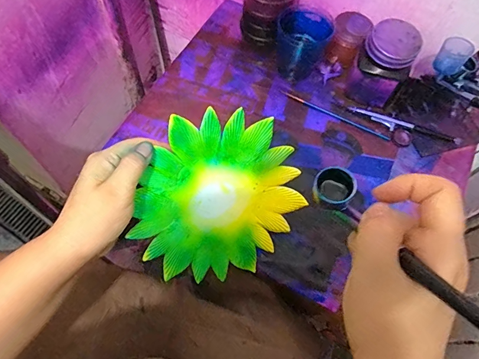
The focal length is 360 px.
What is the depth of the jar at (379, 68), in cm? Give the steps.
Edge pixels: (404, 20), (363, 105)
Actual size across the view ≈ 12.6 cm
Apparent size = √((404 − 363)² + (105 − 20)²) = 94 px
Distance = focal length × actual size ÷ apparent size = 360 × 12.6 ÷ 94 = 48.3 cm
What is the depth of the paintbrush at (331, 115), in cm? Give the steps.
Edge pixels: (284, 93), (390, 140)
Actual size across the view ≈ 16.5 cm
Apparent size = √((390 − 284)² + (140 − 93)²) = 116 px
Distance = focal length × actual size ÷ apparent size = 360 × 16.5 ÷ 116 = 51.2 cm
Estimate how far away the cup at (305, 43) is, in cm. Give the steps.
Edge pixels: (299, 5), (299, 80)
Actual size across the view ≈ 10.8 cm
Apparent size = 80 − 5 = 75 px
Distance = focal length × actual size ÷ apparent size = 360 × 10.8 ÷ 75 = 51.8 cm
